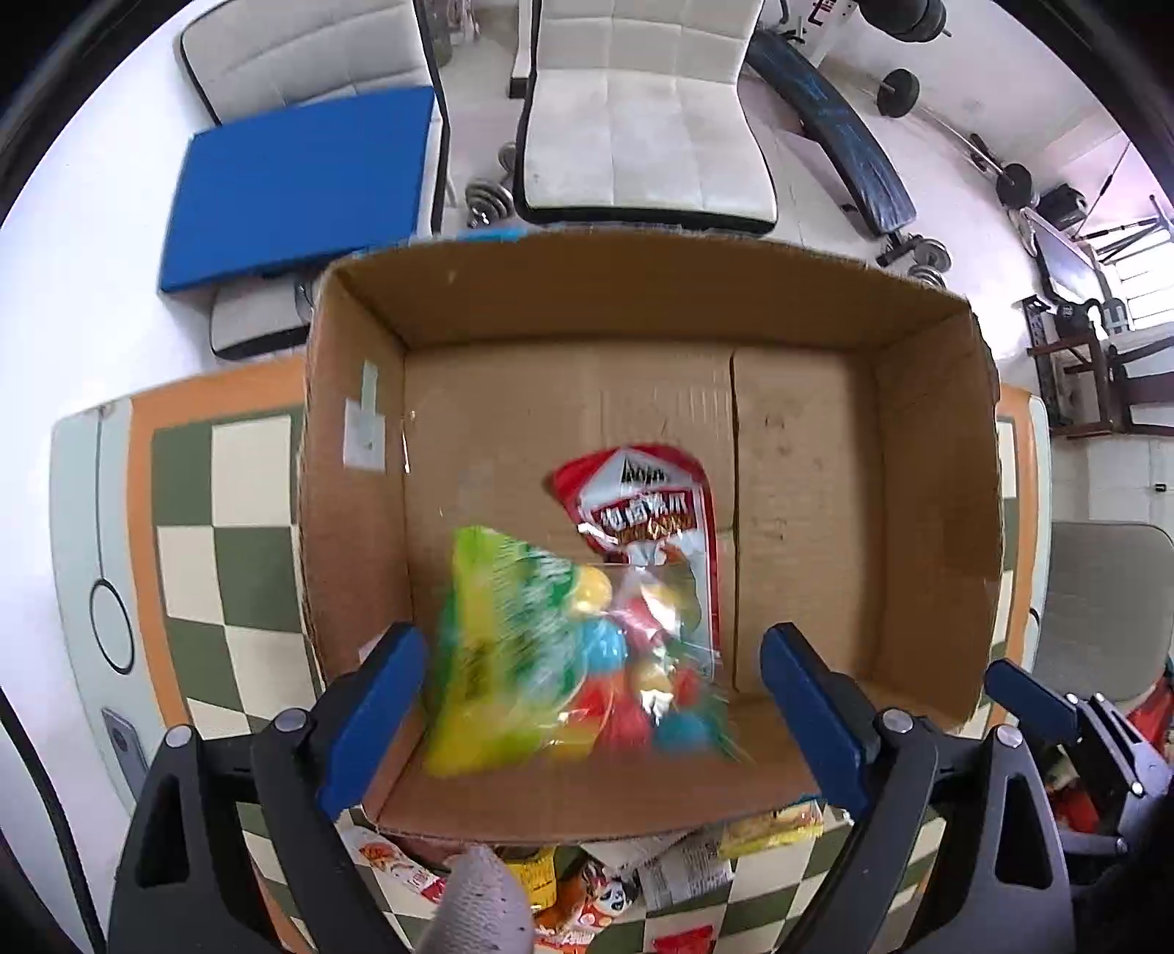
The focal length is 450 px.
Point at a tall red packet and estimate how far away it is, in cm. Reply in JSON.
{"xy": [642, 505], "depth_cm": 25.7}
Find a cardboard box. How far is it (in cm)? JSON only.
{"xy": [833, 392], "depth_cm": 26.9}
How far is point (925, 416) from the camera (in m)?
0.228
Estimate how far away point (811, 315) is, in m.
0.218
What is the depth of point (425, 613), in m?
0.249
